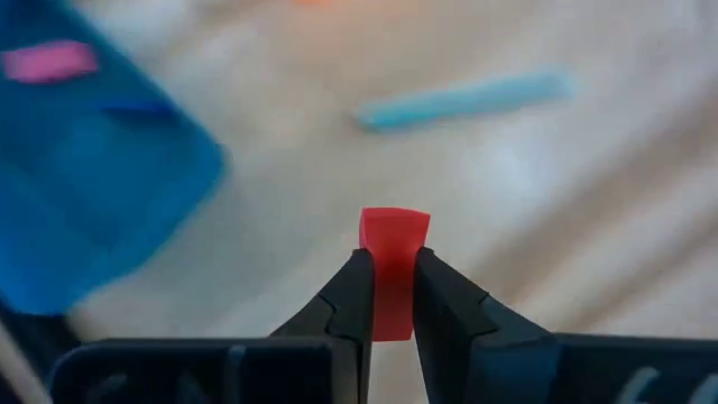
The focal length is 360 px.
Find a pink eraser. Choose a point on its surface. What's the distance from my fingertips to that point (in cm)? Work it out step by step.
Where the fingertips would meet: at (395, 268), depth ≈ 11.0 cm
Pink eraser: at (49, 60), depth ≈ 23.3 cm
Forward = object depth − fingertip depth = 23.3 − 11.0 = 12.3 cm
Right of the fingertips ≈ -21.2 cm
Down from the fingertips ≈ -11.3 cm
Distance = √(forward² + right² + down²) = √(12.3² + (-21.2)² + (-11.3)²) = 27.0 cm
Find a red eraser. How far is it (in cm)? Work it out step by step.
Location: (392, 269)
Opposite edges: (376, 340), (397, 208)
Size in the image = √((397 − 376)² + (340 − 208)²) = 134 px
True size ≈ 3.7 cm
Distance from the camera = focal length × true size ÷ size in the image = 360 × 3.7 ÷ 134 = 9.9 cm
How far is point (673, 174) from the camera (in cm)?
23.5
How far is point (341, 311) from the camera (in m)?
0.07
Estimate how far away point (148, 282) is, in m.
0.23
